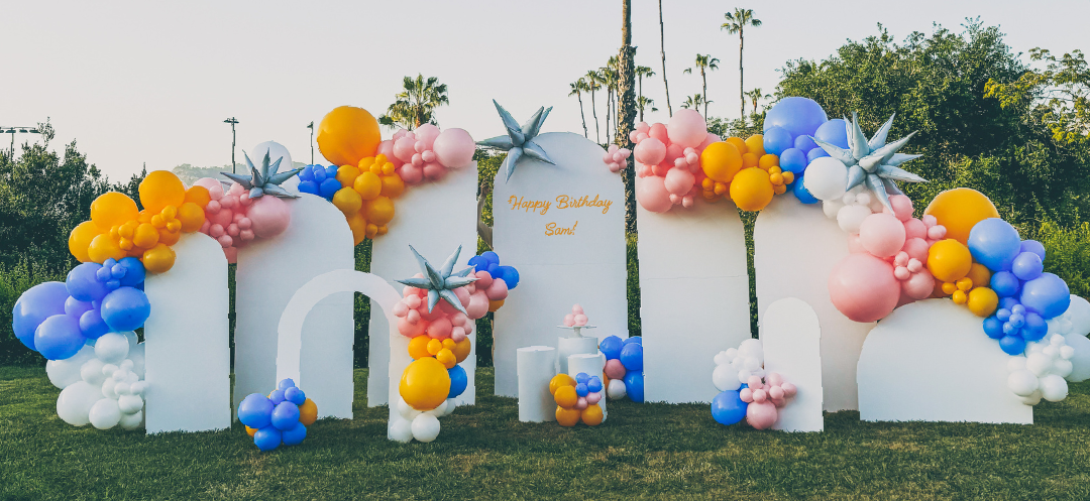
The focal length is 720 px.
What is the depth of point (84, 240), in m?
5.645
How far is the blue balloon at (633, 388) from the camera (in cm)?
711.3
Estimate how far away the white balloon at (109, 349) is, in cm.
558.6
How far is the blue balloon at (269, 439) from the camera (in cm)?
496.9
